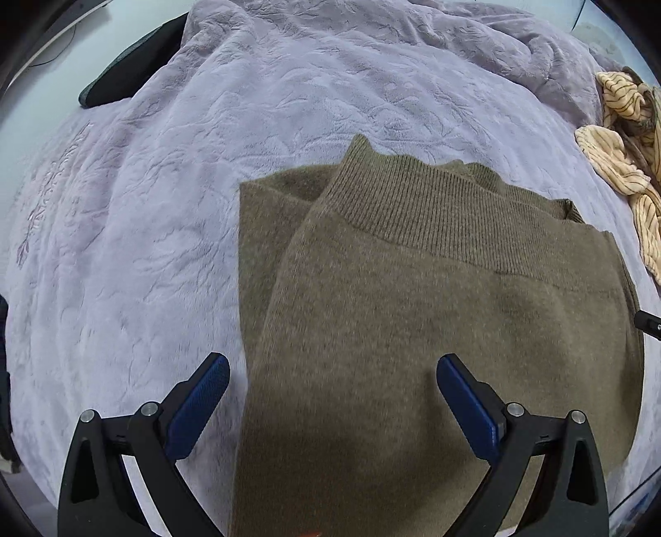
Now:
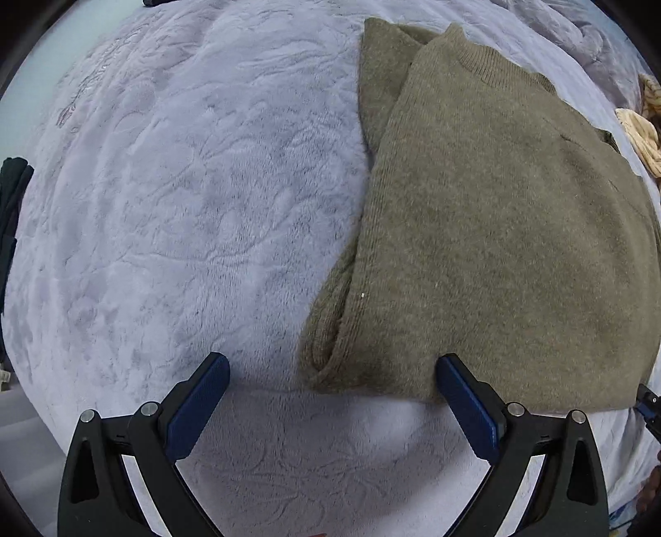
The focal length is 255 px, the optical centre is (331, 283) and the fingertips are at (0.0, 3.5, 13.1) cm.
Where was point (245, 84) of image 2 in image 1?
[143, 302]
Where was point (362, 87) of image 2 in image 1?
[242, 301]
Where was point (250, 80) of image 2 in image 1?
[146, 295]
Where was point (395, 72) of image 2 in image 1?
[272, 277]
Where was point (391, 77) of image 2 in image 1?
[267, 286]
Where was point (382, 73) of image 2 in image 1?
[259, 280]
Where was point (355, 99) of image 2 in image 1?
[238, 318]
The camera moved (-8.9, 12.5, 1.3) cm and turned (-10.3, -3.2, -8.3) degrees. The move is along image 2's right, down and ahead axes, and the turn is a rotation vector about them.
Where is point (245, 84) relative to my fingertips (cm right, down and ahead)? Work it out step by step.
Same point in image 1: (143, 302)
Lens distortion: too large to triangulate
Depth by eye ~ 14.0 cm
Right of the camera ~ -6.5 cm
Down from the camera ~ -15.0 cm
Offset = (right, down, depth) - fingertips = (-6.5, -15.0, 14.0) - (0.0, 3.5, 13.1) = (-6.5, -18.5, 0.9) cm
Between the fingers? no
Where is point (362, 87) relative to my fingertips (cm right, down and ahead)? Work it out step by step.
Same point in image 1: (242, 301)
Lens distortion: too large to triangulate
Depth by eye ~ 13.8 cm
Right of the camera ~ 2.2 cm
Down from the camera ~ -13.6 cm
Offset = (right, down, depth) - fingertips = (2.2, -13.6, 13.8) - (0.0, 3.5, 13.1) = (2.2, -17.1, 0.7) cm
Between the fingers? no
